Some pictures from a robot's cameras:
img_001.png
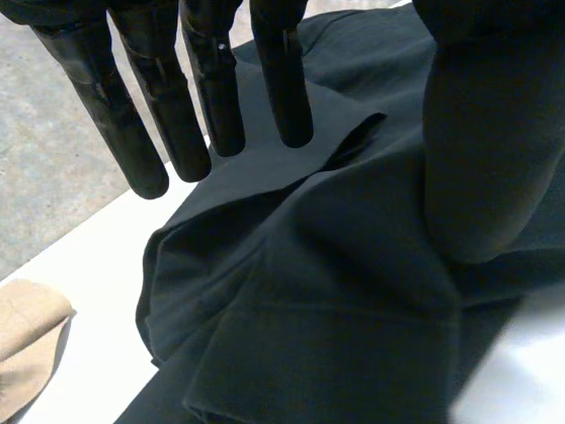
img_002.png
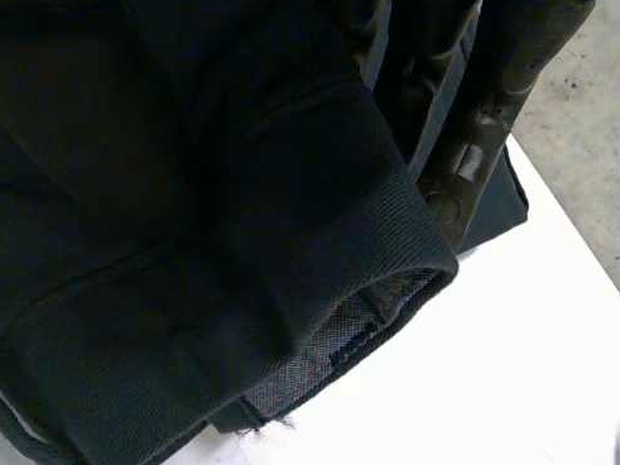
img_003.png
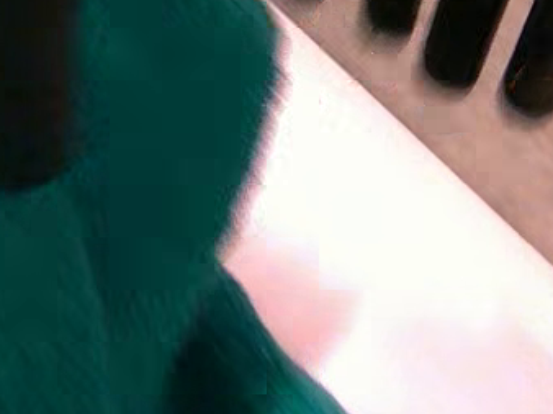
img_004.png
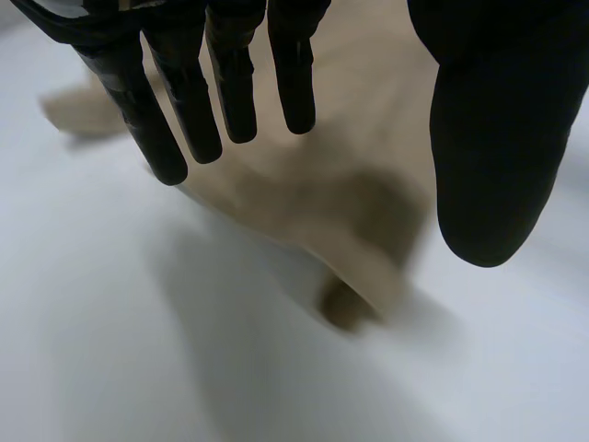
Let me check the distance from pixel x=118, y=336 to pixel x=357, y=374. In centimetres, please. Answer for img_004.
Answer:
19.7
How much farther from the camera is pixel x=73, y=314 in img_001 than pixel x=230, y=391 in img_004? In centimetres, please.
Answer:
4.8
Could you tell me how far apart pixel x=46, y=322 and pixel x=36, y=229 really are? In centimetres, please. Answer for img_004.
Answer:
10.4
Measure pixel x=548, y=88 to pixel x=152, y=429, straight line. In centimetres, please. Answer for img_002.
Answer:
59.5
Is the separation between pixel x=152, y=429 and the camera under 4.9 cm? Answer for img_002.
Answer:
No
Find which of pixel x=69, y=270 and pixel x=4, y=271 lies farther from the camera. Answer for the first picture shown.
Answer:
pixel x=4, y=271
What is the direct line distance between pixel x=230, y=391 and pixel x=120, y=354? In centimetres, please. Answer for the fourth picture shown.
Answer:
9.8
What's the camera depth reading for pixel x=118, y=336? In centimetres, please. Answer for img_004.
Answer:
29.9
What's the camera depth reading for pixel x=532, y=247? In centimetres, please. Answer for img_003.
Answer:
58.6
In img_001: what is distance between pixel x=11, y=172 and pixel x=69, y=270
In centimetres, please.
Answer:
22.9
